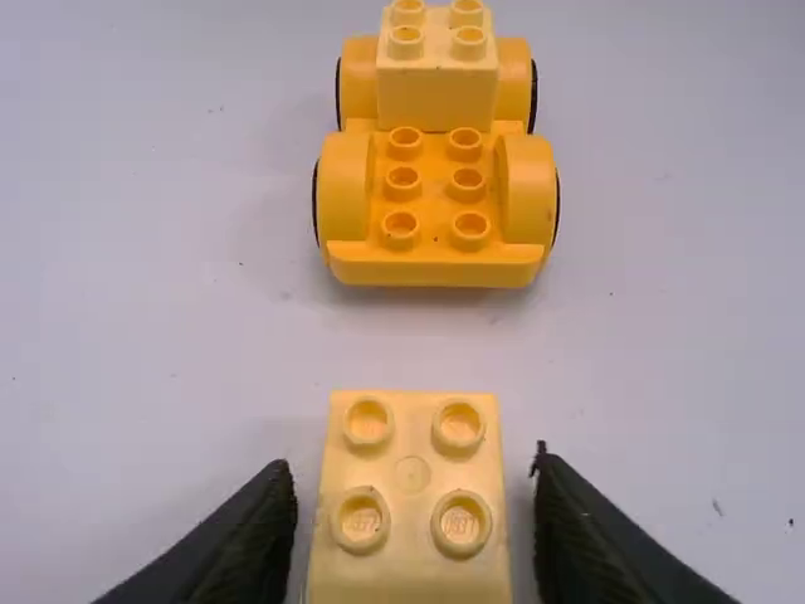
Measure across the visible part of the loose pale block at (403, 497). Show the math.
True size ≈ 3.1 cm
Edge pixels: (318, 497), (505, 497)
Apparent size = 505 − 318 = 187 px
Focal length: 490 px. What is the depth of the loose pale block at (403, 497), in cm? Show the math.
Distance = focal length × true size ÷ apparent size = 490 × 3.1 ÷ 187 = 8.1 cm
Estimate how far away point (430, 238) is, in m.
0.114
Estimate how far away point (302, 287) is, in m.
0.132
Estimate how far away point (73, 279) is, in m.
0.133
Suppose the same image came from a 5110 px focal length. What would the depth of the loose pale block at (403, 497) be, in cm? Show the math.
Distance = focal length × true size ÷ apparent size = 5110 × 3.1 ÷ 187 = 84.7 cm
